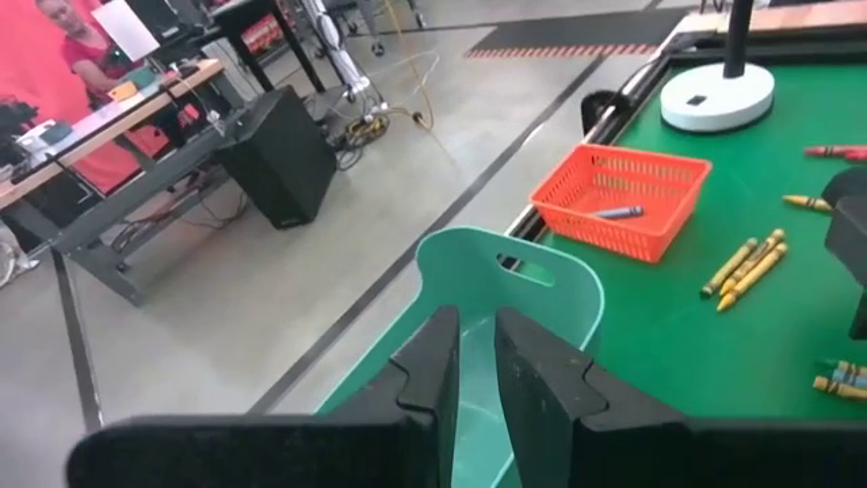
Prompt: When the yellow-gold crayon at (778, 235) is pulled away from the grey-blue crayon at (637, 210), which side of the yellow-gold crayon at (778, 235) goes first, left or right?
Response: right

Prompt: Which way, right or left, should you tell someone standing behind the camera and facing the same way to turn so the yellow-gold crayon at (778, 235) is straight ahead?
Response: right

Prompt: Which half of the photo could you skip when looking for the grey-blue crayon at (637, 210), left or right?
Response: left

